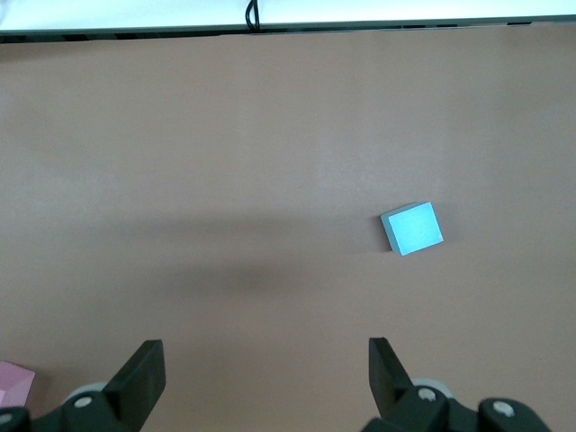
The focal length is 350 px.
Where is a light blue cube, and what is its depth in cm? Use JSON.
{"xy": [410, 225], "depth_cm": 48.5}
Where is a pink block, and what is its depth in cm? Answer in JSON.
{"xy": [16, 378], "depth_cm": 55.8}
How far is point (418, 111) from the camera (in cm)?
52.9
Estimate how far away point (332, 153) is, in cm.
53.9
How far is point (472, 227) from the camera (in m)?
0.534
